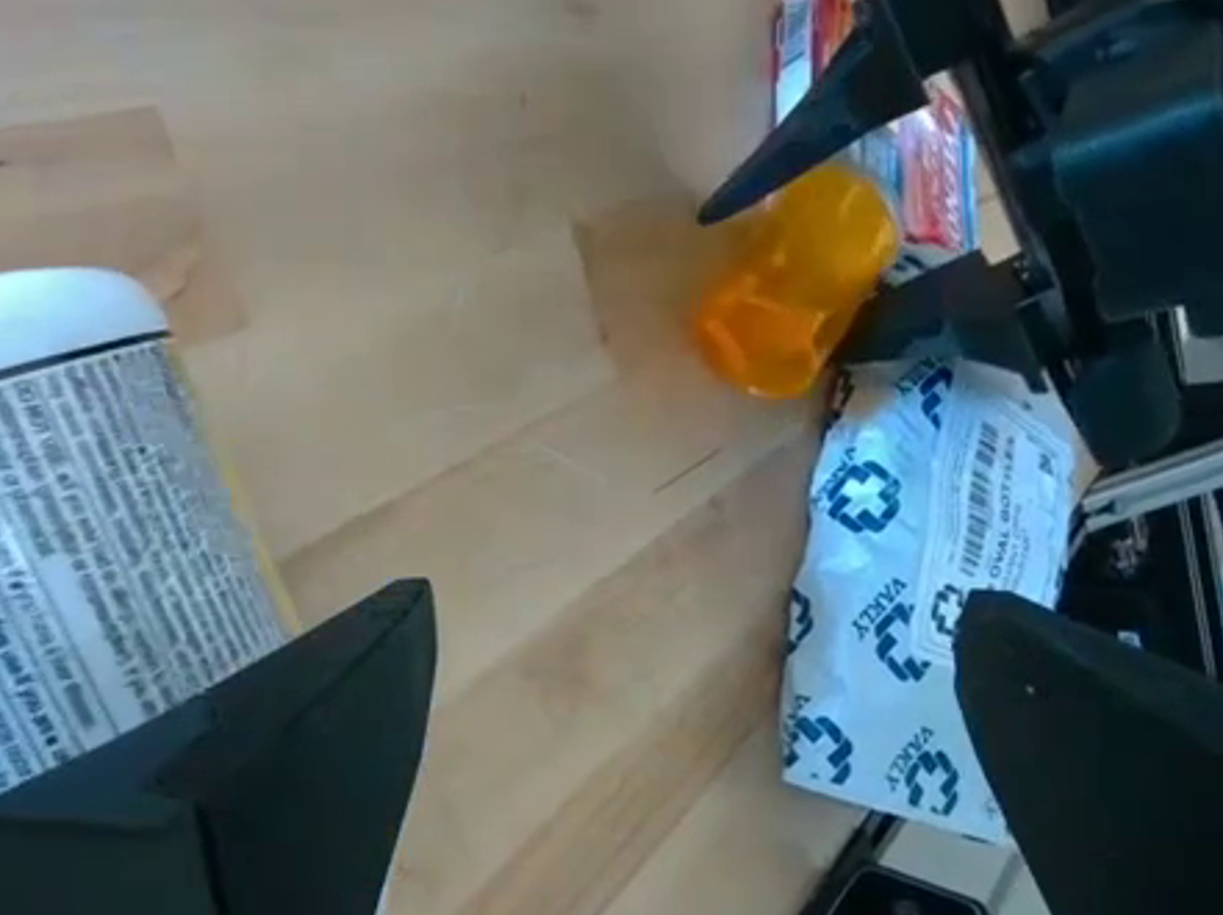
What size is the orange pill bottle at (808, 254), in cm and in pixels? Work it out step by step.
True size ≈ 8.5 cm
Edges: (727, 382), (861, 171)
Apparent size = √((861 - 727)² + (382 - 171)²) = 250 px
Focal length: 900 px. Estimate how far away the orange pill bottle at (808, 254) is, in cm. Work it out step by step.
Distance = focal length × true size / apparent size = 900 × 8.5 / 250 = 30.6 cm
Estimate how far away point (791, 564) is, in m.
0.33
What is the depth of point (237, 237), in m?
0.19
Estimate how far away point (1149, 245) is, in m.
0.20
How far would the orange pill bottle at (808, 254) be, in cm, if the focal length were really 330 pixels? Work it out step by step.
Distance = focal length × true size / apparent size = 330 × 8.5 / 250 = 11.2 cm
